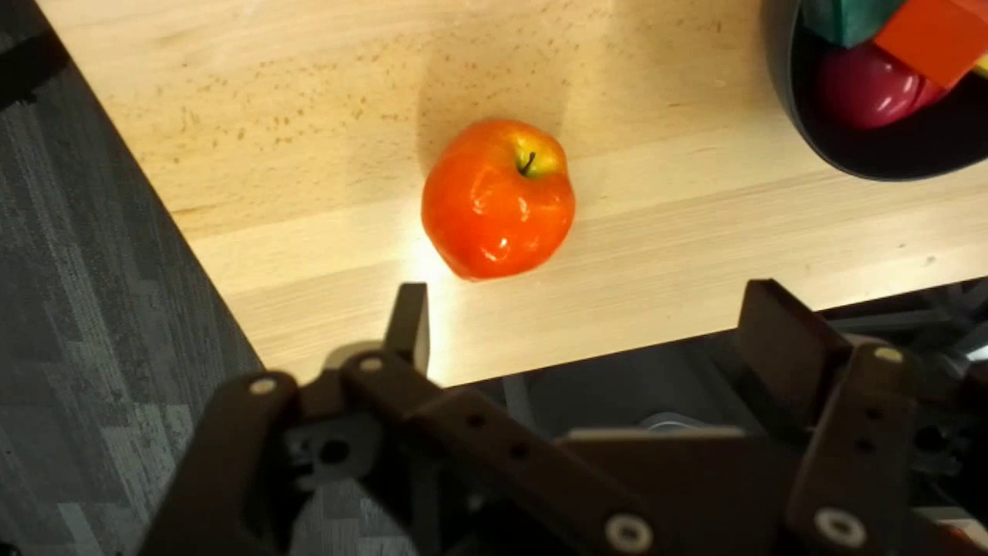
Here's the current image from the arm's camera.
How wide is the apple at <499, 201> where the fingers would close on it? A rough figure will do. Reply in plain English.
The apple at <499, 201> is roughly 71 millimeters across.
What is the distance between the orange block at <935, 33> and the apple at <499, 201>, measured point to point? A rough figure will do. Reply in plain English.
Between the orange block at <935, 33> and the apple at <499, 201>, the distance is 192 millimeters.
